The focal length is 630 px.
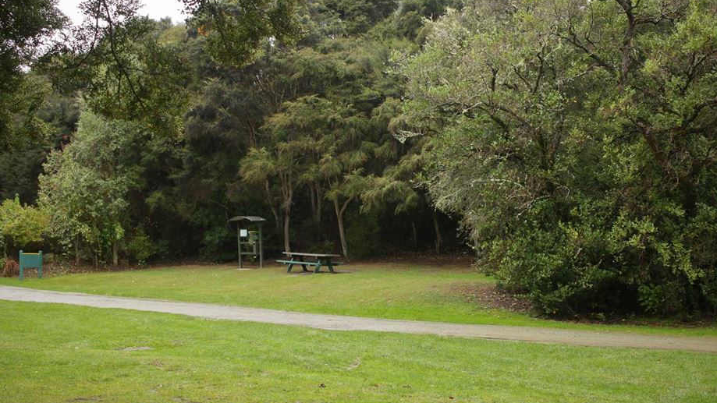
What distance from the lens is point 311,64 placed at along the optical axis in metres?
32.2

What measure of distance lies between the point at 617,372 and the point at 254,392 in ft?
17.7

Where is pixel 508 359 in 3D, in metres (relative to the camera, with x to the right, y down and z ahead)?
(2.41, 2.55, 10.18)

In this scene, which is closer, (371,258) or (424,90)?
(424,90)

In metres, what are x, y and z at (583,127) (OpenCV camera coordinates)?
(5.68, -1.87, 16.04)

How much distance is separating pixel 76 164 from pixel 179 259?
9.39 m

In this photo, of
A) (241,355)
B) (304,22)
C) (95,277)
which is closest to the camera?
(241,355)

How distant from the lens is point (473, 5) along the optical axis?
83.1 ft

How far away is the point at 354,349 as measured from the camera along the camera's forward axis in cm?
1074

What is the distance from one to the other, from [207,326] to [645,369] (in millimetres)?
8093

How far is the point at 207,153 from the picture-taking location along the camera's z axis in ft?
115

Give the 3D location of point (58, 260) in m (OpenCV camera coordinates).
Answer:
(-15.84, 3.14, 33.29)

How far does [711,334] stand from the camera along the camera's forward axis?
44.1 ft

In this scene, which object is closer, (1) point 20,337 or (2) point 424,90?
(1) point 20,337

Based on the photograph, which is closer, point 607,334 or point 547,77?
point 607,334

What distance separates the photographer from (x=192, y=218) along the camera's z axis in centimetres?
3635

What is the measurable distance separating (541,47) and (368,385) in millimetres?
10934

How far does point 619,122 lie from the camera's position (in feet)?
48.2

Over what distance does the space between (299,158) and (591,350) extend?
78.2 feet

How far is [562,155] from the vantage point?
16.5 meters

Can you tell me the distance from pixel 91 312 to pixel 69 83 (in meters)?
6.95

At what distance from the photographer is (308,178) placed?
31.9m

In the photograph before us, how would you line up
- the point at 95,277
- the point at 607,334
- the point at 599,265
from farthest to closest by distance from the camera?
the point at 95,277, the point at 599,265, the point at 607,334
